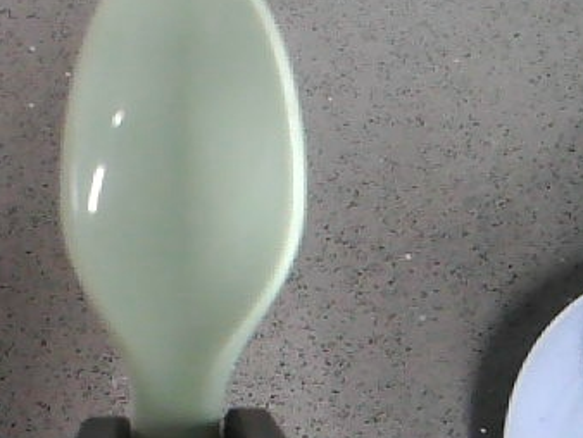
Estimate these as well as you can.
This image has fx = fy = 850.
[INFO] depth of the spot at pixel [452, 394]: 42.0 centimetres
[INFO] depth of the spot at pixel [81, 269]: 12.3 centimetres
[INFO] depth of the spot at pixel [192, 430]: 11.5 centimetres
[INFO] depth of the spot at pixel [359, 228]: 45.1 centimetres
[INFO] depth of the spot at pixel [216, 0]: 12.9 centimetres
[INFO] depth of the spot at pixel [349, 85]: 48.9 centimetres
